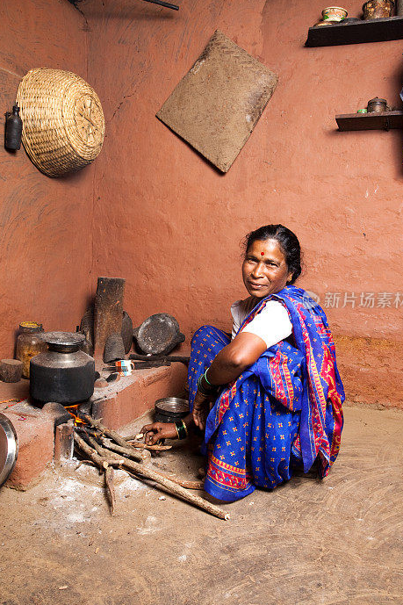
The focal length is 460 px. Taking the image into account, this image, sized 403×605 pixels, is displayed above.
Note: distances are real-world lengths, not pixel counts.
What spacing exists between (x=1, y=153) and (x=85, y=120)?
64cm

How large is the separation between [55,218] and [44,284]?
53 centimetres

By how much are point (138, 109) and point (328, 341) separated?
269 cm

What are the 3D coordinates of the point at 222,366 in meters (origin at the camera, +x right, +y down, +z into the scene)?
(0.09, 0.27, 1.92)

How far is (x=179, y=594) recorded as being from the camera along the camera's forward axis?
4.88 feet

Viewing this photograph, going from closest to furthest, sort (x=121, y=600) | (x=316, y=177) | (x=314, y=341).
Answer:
(x=121, y=600)
(x=314, y=341)
(x=316, y=177)

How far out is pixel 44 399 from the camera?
234 centimetres

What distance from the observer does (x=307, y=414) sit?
2.01 m

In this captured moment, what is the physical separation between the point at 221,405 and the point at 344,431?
4.33 feet

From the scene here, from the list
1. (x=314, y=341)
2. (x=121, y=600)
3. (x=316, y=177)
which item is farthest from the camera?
(x=316, y=177)

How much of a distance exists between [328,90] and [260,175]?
2.49 ft

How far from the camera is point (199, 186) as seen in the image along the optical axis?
12.1 ft

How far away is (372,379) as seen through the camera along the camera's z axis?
3.31m

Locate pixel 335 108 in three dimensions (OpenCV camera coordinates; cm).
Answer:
(97, -140, 327)

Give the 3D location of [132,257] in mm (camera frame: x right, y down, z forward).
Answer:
(-597, -387, 3954)

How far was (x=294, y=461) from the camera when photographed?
217 cm

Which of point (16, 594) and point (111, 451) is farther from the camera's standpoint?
point (111, 451)

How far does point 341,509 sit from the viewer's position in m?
2.02

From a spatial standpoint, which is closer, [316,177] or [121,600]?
[121,600]

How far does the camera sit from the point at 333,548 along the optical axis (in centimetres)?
175

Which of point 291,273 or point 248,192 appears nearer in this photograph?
point 291,273

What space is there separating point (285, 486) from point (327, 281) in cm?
166

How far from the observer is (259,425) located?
2003 millimetres
